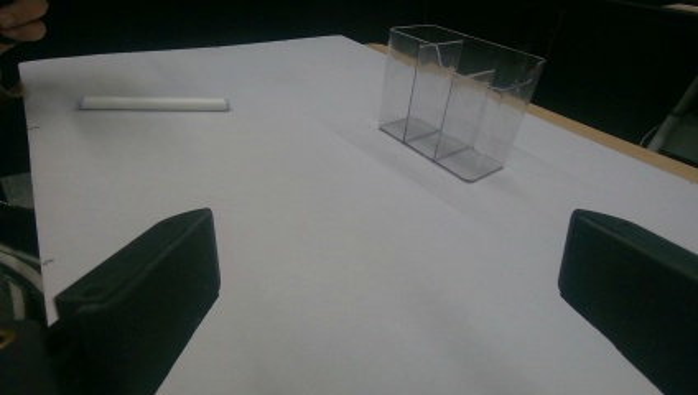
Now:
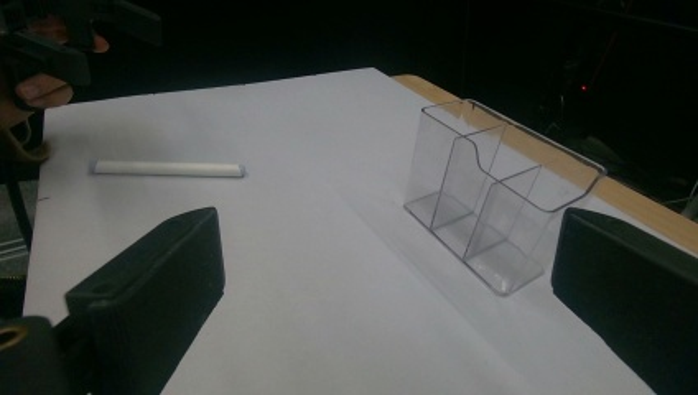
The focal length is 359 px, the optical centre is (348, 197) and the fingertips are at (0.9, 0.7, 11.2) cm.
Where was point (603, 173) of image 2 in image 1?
[545, 62]
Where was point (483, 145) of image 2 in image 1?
[445, 54]
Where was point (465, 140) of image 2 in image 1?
[428, 46]
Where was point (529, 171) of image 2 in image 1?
[486, 71]
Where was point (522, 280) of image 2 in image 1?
[486, 172]
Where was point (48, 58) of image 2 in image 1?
out of view
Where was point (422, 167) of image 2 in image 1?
[392, 87]
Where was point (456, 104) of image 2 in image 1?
[420, 29]
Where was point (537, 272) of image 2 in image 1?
[497, 166]
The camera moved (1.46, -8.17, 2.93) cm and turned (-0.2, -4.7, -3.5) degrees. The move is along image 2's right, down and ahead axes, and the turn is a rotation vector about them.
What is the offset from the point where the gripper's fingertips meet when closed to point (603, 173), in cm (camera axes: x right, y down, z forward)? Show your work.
Same point in image 1: (545, 62)
Lens distortion: small
Without the rotation = (545, 62) rotated by (0.2, 4.7, 3.5) degrees = (594, 67)
Shift in y = 67 - 173 = -106 px
Pixels from centre = 67 - 197 = -130 px
Depth = (focal length × move down - pixels from centre × move ahead) / shift = (359 × (-8.17) - (-130) × 2.93) / (-106) = (-2933.03 - (-380.9)) / (-106) = -2552.13 / (-106) = 24.1 cm
Right of the camera ≈ 17.3 cm
Down from the camera ≈ -1.6 cm
From the fingertips = (right, down, depth) - fingertips = (17.3, -1.6, 24.1) - (0.9, 0.7, 11.2) = (16.4, -2.3, 12.9) cm
Is that point where the fingertips would close? no
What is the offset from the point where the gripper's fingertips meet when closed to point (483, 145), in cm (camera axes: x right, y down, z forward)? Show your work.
Same point in image 1: (445, 54)
Lens distortion: small
Without the rotation = (445, 54) rotated by (0.2, 4.7, 3.5) degrees = (486, 56)
Shift in y = 56 - 145 = -89 px
Pixels from centre = 56 - 197 = -141 px
Depth = (focal length × move down - pixels from centre × move ahead) / shift = (359 × (-8.17) - (-141) × 2.93) / (-89) = (-2933.03 - (-413.13)) / (-89) = -2519.9 / (-89) = 28.3 cm
Right of the camera = (x - centre x) × depth / focal length = (483 - 348) × 28.3 / 359 = 10.6 cm
Down from the camera = (y - centre y) × depth / focal length = (145 - 197) × 28.3 / 359 = -4.1 cm
From the fingertips = (right, down, depth) - fingertips = (10.6, -4.1, 28.3) - (0.9, 0.7, 11.2) = (9.7, -4.8, 17.1) cm
Is that point where the fingertips would close? no
